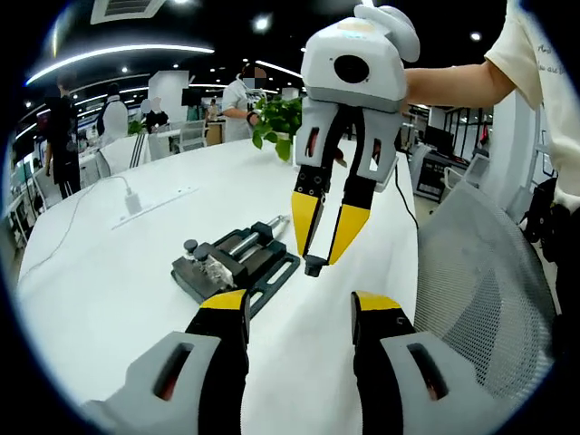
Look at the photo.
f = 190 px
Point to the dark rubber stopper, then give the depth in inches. (314, 266), 5.5 in
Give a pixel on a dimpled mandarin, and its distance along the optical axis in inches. Not visible
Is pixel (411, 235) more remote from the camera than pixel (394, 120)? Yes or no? Yes
